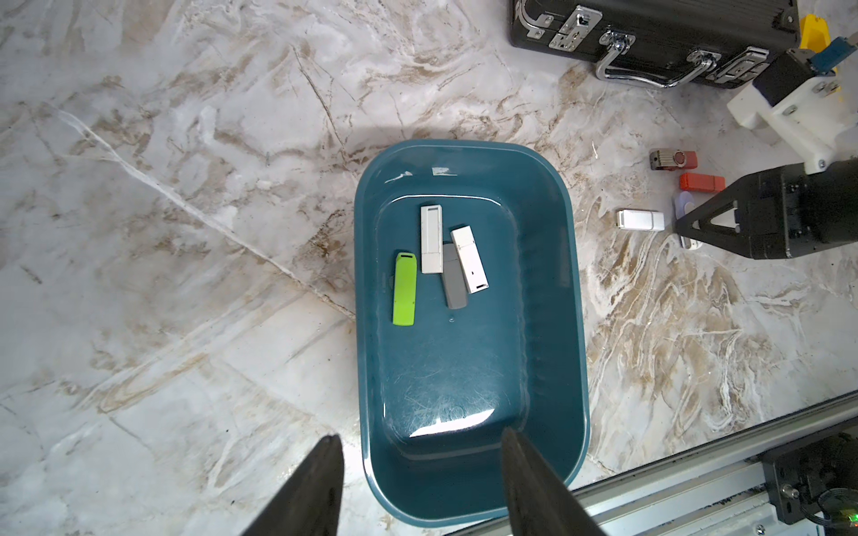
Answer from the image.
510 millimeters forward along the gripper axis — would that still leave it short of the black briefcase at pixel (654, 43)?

Nope

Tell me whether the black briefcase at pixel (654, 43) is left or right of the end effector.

Right

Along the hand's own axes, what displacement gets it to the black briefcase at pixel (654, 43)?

223 millimeters right, then 146 millimeters up, then 294 millimeters forward

